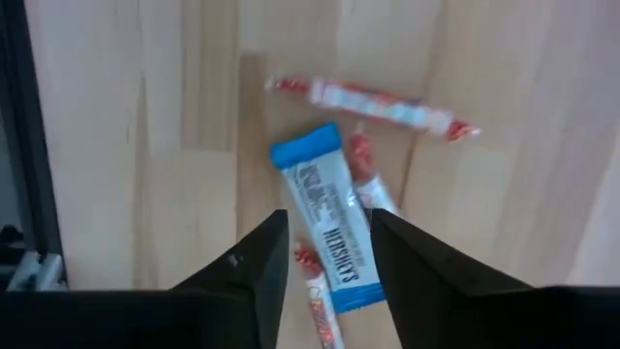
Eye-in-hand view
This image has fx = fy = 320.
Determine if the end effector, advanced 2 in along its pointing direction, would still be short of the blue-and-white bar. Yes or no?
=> no
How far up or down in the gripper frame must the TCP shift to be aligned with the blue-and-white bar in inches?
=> Target offset 0.9 in down.
